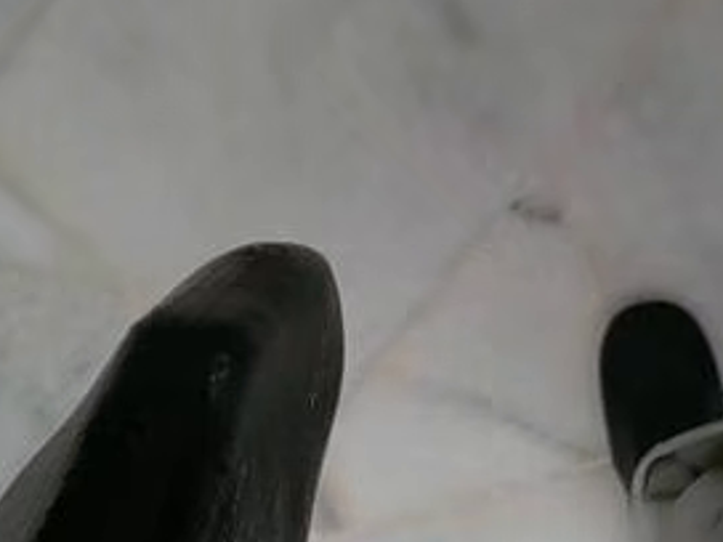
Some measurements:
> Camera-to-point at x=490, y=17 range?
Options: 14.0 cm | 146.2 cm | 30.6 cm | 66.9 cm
66.9 cm
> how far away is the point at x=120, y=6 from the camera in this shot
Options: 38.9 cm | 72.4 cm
72.4 cm
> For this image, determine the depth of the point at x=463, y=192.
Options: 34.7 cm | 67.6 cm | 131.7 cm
67.6 cm
